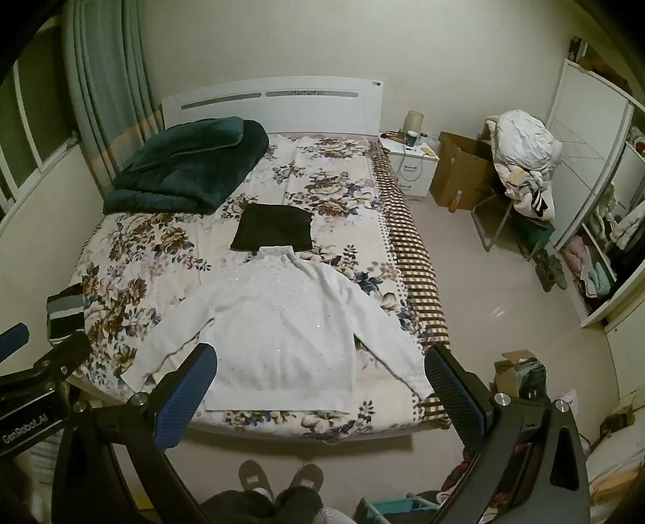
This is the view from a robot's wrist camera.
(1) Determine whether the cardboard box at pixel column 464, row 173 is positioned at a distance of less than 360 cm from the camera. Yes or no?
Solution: yes
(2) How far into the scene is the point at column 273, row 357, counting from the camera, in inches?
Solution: 25.7 in
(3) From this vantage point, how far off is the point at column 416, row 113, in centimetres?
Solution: 154.2 cm
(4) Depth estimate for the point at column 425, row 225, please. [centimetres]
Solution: 174.8 cm
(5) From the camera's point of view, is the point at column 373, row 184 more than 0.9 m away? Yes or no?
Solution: yes
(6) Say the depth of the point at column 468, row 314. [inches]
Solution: 51.2 in
